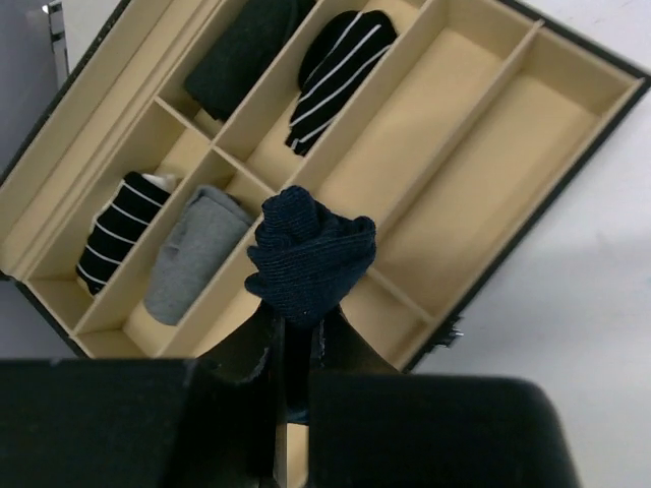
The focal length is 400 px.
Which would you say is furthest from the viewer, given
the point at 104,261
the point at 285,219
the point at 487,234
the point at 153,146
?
the point at 153,146

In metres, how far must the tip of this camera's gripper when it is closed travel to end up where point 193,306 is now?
0.127

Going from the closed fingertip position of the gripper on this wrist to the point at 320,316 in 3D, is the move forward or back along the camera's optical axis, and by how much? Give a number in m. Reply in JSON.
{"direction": "back", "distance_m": 0.042}

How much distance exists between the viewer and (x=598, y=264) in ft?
0.787

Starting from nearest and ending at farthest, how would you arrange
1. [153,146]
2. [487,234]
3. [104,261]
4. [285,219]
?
[285,219] → [487,234] → [104,261] → [153,146]

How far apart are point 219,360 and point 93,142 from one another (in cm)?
25.9

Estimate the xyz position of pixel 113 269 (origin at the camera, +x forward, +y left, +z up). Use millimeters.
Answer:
(274, 146, -16)

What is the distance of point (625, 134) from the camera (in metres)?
0.242

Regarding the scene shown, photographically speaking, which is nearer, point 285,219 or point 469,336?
point 285,219

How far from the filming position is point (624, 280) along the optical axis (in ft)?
0.774

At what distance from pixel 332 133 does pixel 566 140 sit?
5.68 inches

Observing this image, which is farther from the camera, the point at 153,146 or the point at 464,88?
the point at 153,146

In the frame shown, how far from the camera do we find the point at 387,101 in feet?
0.889

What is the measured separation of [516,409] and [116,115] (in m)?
0.306

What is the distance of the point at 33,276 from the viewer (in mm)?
284

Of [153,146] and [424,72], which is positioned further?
[153,146]

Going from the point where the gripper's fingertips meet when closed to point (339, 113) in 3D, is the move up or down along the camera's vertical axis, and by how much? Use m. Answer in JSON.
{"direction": "up", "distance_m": 0.101}

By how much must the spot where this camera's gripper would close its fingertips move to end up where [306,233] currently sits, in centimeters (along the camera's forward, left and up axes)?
(-3.6, -0.1, 2.1)

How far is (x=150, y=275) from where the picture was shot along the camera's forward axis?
11.33 inches

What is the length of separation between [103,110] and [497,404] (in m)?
0.312

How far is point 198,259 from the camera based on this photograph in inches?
9.73

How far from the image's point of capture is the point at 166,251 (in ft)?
0.852

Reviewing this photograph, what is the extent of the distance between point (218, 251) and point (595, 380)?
0.241 metres

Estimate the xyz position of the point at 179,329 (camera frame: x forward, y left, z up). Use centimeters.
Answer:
(25.1, 9.1, -5.3)

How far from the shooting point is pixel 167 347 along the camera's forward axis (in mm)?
253

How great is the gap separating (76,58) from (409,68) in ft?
0.956

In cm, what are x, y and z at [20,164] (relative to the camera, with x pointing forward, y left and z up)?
(26.3, 20.3, 5.5)
